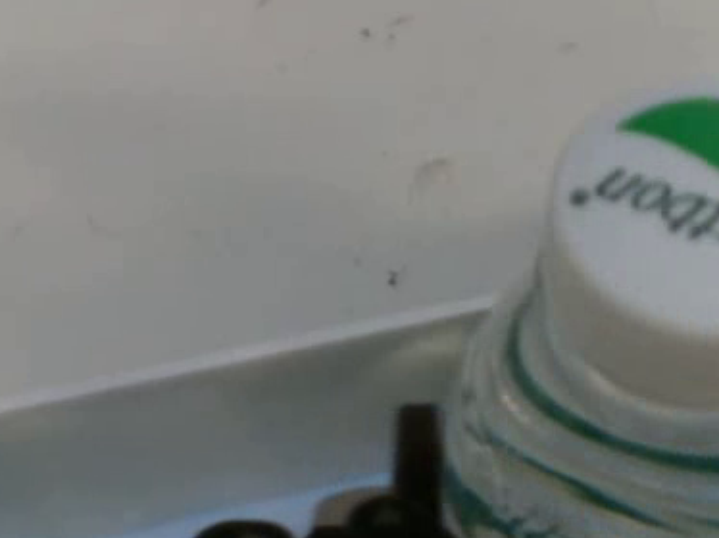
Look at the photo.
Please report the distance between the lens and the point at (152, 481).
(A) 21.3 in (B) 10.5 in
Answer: (B) 10.5 in
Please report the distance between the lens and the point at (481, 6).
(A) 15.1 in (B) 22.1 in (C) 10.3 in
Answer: (A) 15.1 in
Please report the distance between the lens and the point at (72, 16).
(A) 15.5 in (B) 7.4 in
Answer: (A) 15.5 in
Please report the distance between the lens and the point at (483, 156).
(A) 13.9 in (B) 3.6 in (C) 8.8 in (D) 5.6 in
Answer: (A) 13.9 in
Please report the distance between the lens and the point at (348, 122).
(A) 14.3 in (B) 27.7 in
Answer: (A) 14.3 in
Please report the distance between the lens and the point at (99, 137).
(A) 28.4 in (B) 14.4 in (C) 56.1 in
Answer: (B) 14.4 in
